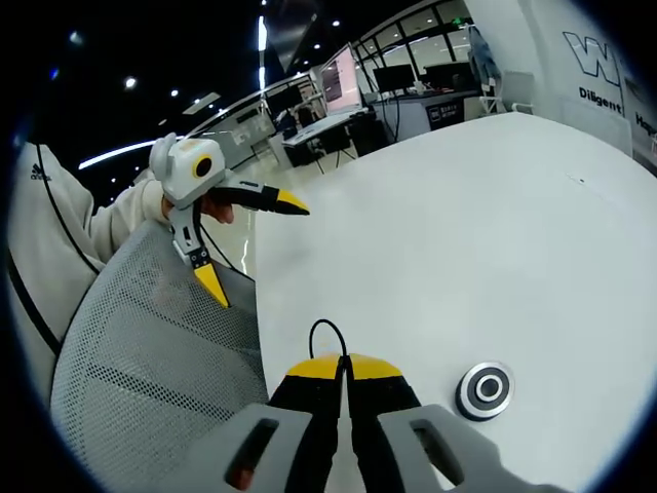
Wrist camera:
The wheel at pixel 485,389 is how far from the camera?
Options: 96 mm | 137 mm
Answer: 96 mm
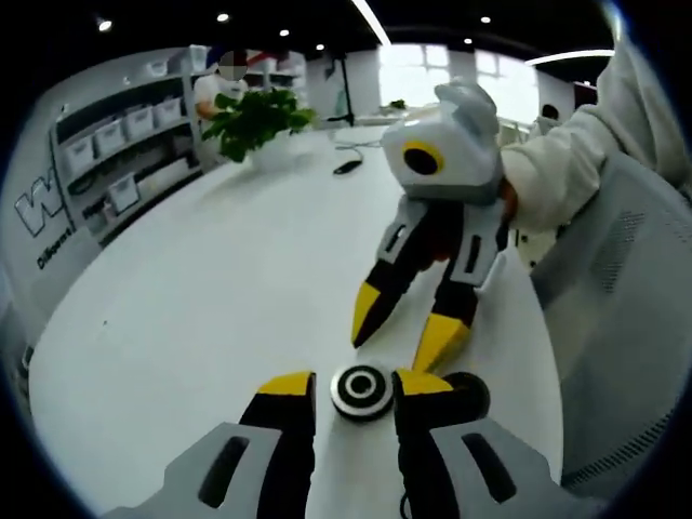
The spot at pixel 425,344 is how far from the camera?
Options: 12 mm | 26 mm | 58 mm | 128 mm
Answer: 128 mm
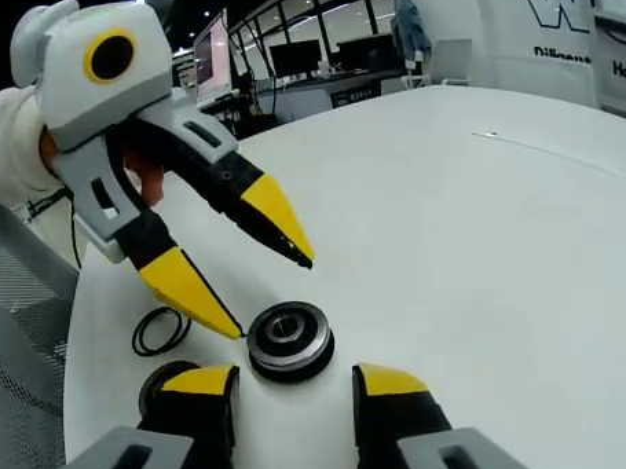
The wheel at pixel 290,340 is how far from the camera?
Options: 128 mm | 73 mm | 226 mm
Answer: 128 mm
